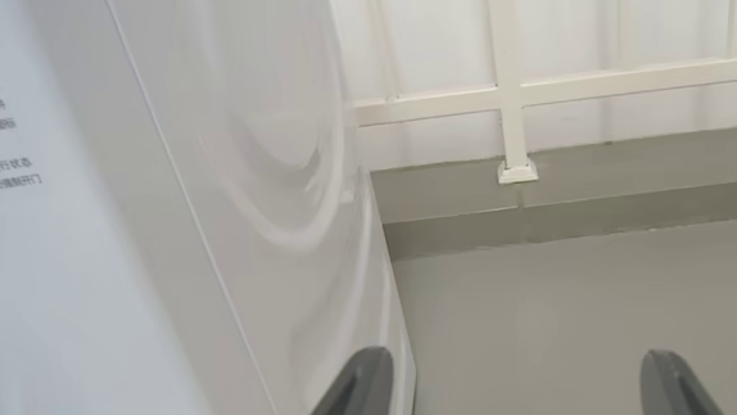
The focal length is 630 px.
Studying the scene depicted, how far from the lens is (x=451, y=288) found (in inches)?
40.00

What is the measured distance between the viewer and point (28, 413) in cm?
30.1

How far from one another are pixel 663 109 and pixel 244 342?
1141 millimetres

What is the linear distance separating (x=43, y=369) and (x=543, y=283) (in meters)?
0.795

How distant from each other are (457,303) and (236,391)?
684 millimetres

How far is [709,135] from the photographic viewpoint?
120.5 cm

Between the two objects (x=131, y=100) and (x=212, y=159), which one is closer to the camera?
(x=131, y=100)

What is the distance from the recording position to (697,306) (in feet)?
2.688

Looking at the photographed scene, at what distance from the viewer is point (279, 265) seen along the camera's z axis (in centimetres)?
39.9

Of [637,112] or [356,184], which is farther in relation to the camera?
[637,112]

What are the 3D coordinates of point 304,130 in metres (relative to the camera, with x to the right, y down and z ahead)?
(-0.045, -0.055, 0.501)

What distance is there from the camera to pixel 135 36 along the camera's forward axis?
0.288m

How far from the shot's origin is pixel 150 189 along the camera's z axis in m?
0.280

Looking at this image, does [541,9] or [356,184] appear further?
[541,9]

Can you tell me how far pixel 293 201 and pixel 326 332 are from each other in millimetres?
96

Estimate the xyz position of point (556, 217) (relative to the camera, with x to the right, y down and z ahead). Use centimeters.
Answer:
(32.1, 1.4, 107.2)

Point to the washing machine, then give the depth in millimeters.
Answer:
(102,228), 258 millimeters

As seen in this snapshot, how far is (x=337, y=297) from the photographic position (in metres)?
0.507
